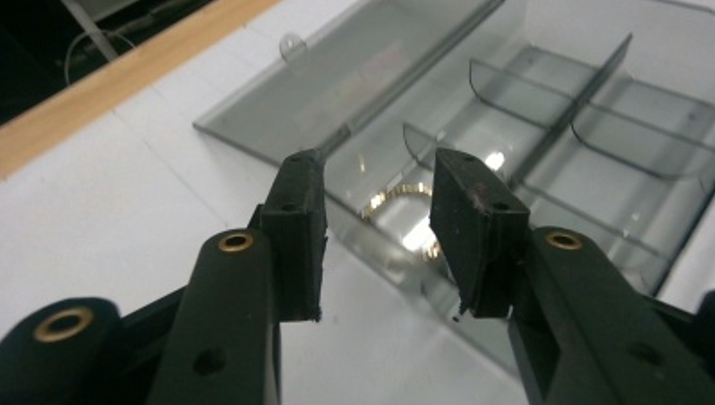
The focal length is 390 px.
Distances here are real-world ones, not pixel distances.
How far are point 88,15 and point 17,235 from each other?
1.436 meters

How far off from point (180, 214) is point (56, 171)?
0.106 metres

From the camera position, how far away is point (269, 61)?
0.286 meters

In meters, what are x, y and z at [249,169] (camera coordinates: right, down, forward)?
(-0.063, -0.019, 0.227)

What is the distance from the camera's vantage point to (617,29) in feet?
0.690

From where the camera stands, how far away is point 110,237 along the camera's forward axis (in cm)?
21.3

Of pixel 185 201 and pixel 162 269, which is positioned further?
pixel 185 201

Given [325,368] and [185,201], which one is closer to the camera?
[325,368]

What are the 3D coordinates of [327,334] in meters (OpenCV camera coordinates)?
(-0.013, 0.057, 0.165)

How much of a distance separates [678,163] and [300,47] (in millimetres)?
245

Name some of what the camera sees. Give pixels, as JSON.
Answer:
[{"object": "gold ring", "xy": [395, 201]}]

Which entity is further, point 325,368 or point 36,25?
point 36,25

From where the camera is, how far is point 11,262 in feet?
0.699

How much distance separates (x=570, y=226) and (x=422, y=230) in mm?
68

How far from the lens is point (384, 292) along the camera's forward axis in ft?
0.564

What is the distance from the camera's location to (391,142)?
0.732 feet

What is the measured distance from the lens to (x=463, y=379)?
0.147 meters

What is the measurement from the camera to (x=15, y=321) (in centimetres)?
19.1
